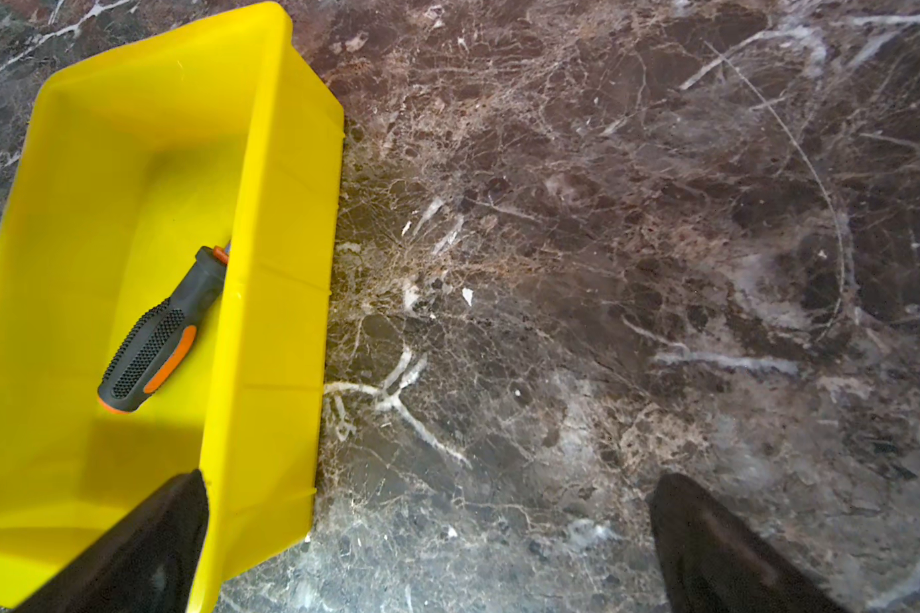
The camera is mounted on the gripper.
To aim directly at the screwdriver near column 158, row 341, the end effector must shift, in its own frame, down.
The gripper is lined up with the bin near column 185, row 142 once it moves 0.153 m left and 0.011 m up.
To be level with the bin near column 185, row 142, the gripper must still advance 0.228 m.
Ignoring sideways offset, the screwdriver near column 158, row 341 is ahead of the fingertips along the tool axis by 0.126 m.
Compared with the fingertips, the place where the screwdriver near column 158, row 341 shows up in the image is higher.
